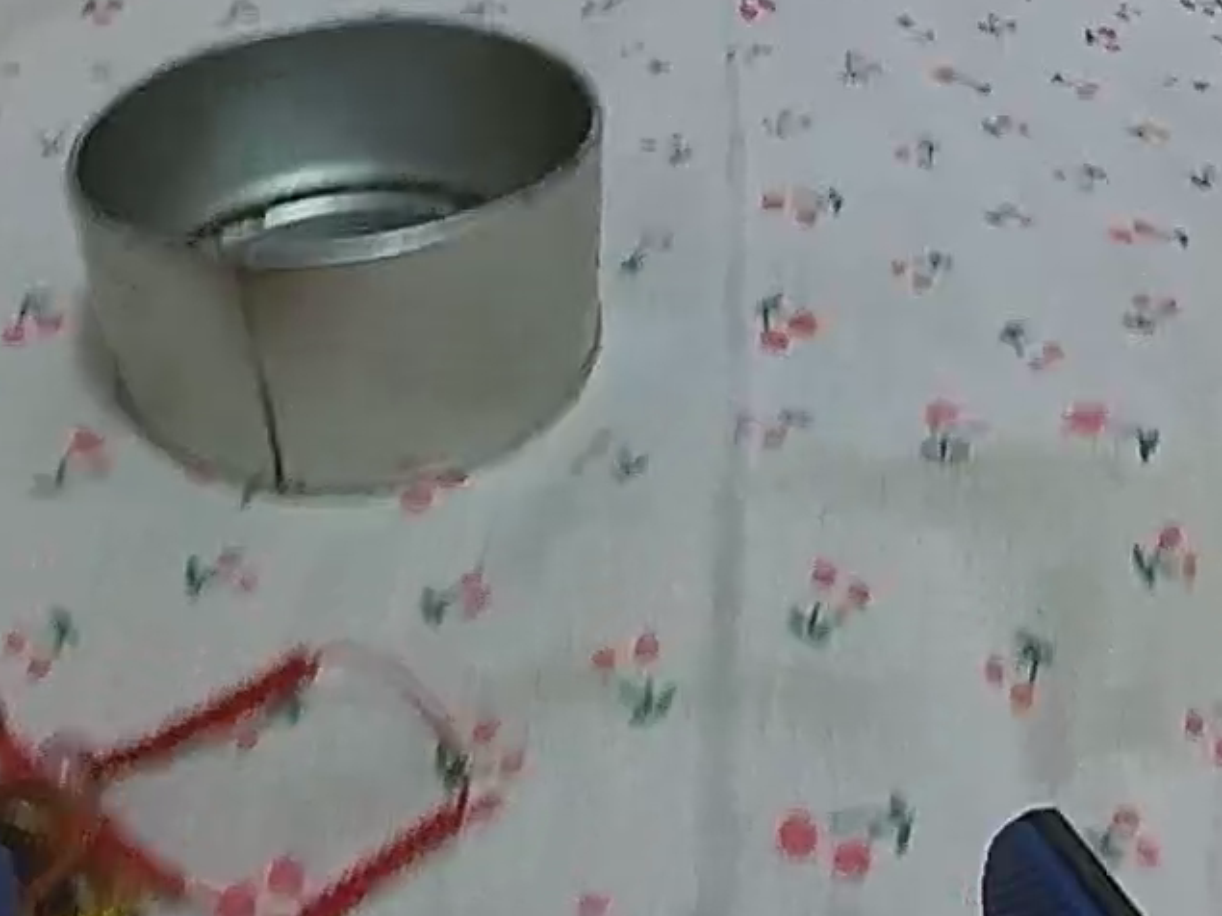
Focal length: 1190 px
Q1. Does the empty round silver tin have a width larger than 0.05 m?
A1. yes

